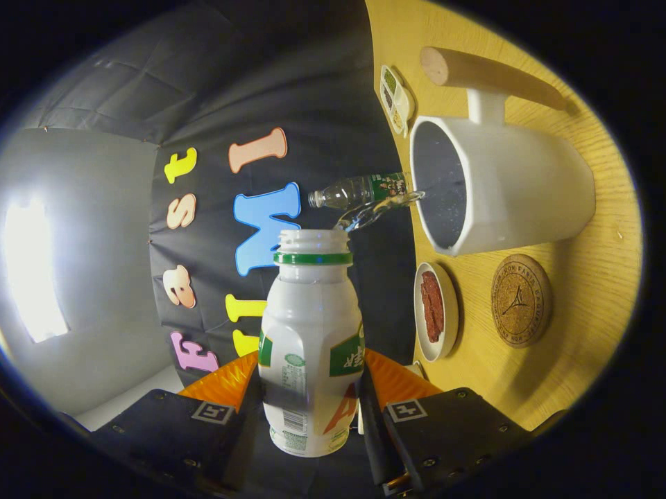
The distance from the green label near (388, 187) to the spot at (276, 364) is 30.9cm.
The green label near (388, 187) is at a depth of 32.5cm.
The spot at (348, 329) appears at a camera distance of 9.7cm.
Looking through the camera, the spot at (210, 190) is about 84.9cm away.
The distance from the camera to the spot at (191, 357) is 89.7cm.
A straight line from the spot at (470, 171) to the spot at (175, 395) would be 15.8cm long.
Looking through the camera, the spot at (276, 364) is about 9.2cm away.
